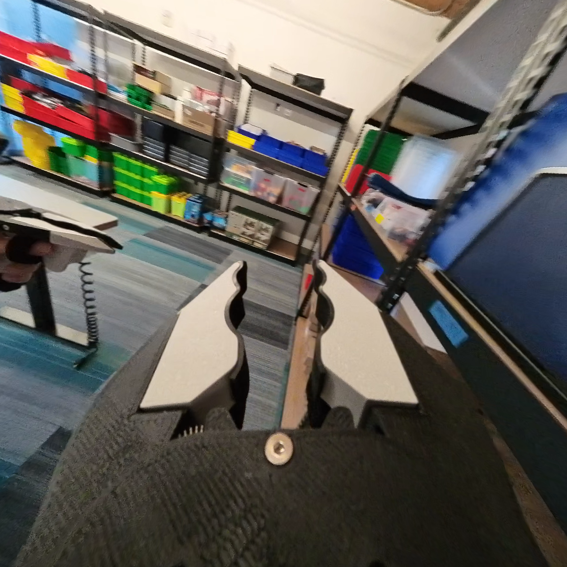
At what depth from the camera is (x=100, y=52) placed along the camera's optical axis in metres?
2.681

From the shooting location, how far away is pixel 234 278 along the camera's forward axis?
11.5cm

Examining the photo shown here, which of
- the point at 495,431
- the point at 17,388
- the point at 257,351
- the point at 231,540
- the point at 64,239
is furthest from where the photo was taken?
the point at 257,351

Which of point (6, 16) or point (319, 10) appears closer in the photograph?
point (319, 10)

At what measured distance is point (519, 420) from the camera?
0.227 meters

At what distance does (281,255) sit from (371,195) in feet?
7.334

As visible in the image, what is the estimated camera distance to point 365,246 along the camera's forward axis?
181.4cm

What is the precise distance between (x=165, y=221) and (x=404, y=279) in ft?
10.463

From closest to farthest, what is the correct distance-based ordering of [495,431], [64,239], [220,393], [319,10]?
1. [220,393]
2. [64,239]
3. [495,431]
4. [319,10]

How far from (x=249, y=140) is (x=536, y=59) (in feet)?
8.669

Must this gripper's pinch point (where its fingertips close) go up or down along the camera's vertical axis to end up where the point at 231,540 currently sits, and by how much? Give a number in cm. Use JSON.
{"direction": "down", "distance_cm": 5.5}

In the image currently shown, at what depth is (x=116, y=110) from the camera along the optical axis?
113.37 inches

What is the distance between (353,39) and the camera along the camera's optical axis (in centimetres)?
255.8

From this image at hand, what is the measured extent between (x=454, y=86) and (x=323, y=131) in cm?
207.8

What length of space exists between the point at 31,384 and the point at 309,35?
12.453ft

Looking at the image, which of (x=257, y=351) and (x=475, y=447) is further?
(x=257, y=351)

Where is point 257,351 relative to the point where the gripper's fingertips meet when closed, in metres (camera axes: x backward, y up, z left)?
(-1.588, -0.514, 0.185)

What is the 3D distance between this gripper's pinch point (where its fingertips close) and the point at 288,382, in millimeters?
1487

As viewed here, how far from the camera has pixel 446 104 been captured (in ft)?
4.338

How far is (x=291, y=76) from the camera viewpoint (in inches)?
93.28

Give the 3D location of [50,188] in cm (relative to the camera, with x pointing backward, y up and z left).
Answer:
(-284.3, 113.1, 279.0)

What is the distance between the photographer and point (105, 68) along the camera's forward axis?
2639 millimetres

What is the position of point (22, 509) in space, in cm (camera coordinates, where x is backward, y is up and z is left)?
(-80.5, -76.5, 88.3)

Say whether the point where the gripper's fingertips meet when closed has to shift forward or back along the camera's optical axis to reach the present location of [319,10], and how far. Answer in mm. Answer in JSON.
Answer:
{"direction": "forward", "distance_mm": 2343}

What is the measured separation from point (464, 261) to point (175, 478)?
480 mm

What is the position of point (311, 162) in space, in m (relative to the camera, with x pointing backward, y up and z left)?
(-2.653, 1.346, -0.308)

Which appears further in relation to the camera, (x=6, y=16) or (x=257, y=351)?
(x=6, y=16)
